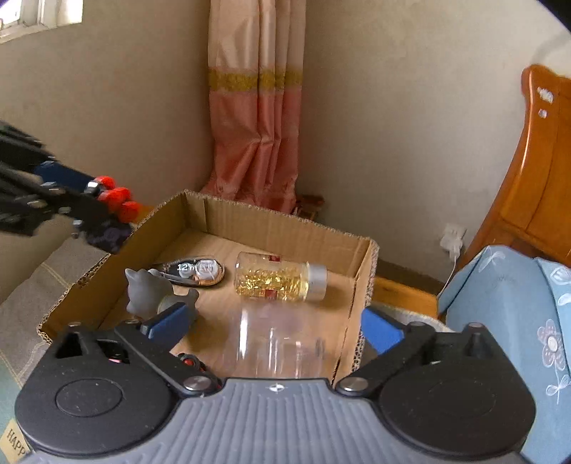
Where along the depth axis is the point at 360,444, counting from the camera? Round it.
about 0.04 m
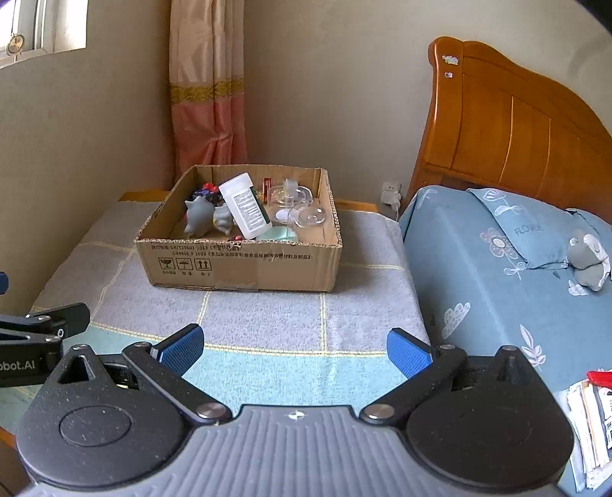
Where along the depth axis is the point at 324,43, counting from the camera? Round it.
about 0.83 m
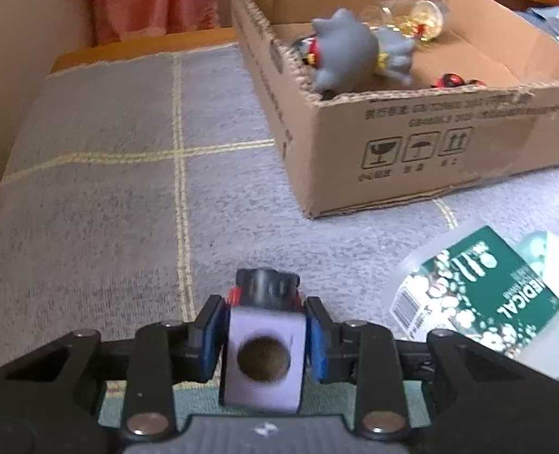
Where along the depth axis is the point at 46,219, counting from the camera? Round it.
about 0.21 m
